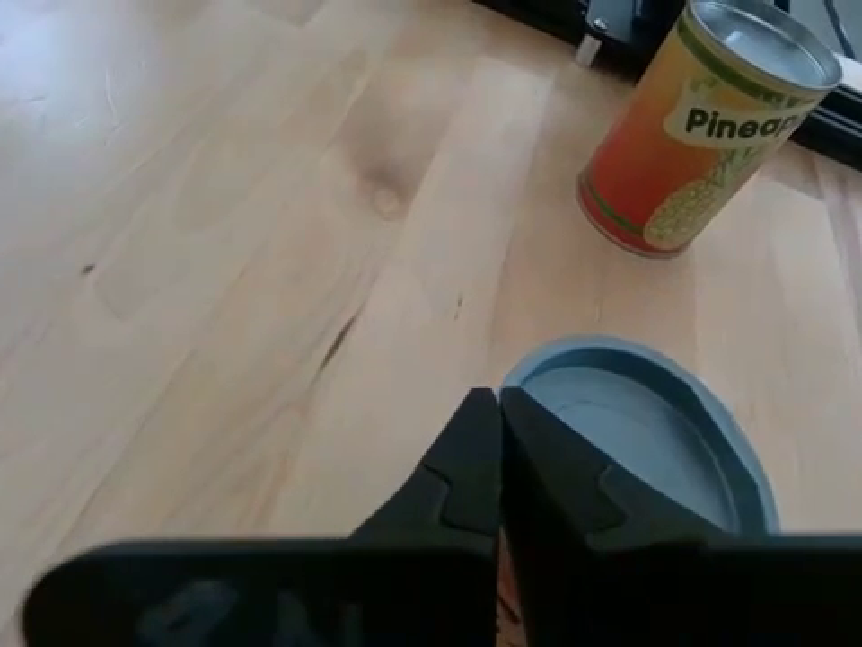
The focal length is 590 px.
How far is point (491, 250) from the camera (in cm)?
25.9
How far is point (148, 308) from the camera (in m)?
0.197
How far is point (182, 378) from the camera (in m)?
0.187
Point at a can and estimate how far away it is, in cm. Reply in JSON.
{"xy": [742, 72], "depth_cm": 21.3}
